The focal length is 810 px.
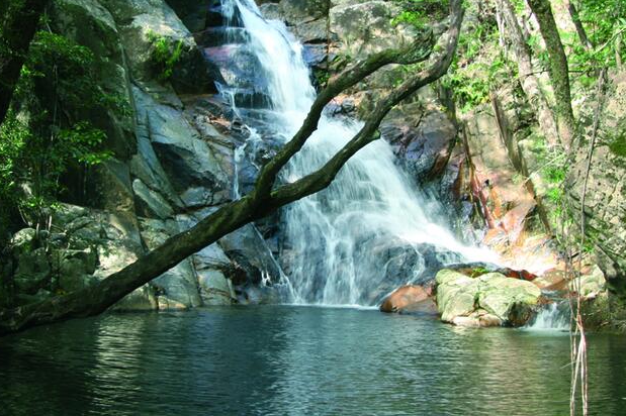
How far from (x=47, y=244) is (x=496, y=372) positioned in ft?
29.2

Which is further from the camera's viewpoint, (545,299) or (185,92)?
(185,92)

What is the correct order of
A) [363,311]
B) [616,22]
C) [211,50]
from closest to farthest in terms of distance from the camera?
[616,22] → [363,311] → [211,50]

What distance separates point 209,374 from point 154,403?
164 centimetres

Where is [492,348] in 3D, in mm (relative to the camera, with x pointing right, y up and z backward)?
(2537, -1996, -11608)

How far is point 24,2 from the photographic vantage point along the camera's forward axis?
7314mm

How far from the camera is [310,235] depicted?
2168cm

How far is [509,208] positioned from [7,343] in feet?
53.7

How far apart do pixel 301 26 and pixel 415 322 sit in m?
16.2

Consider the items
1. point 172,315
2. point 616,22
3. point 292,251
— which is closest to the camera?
point 616,22

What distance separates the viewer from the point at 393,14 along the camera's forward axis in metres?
28.0

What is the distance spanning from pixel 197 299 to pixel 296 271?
4.13 m

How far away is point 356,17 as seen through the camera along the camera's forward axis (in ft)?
93.2

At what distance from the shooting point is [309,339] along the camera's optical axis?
479 inches

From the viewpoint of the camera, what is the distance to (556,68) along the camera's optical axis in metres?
10.3

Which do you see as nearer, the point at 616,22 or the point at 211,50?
the point at 616,22

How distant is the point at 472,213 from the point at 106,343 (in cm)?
1565

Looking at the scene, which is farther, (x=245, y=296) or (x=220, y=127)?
(x=220, y=127)

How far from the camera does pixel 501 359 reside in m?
10.4

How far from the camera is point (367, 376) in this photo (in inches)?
351

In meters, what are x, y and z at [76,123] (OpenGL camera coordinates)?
(-4.60, 1.64, -15.74)

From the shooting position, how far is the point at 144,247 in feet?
56.9

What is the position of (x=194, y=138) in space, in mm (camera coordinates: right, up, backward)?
(-3312, 1941, -22686)
